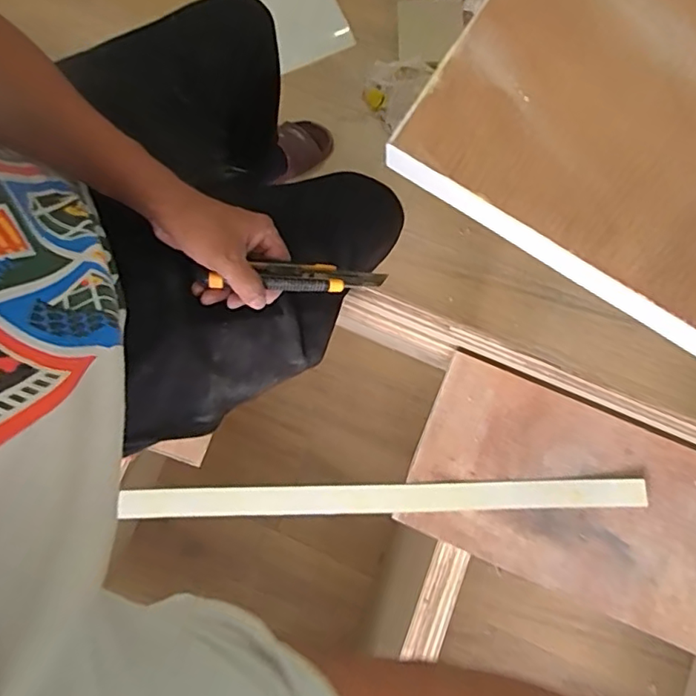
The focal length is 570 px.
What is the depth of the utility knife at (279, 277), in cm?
52.2
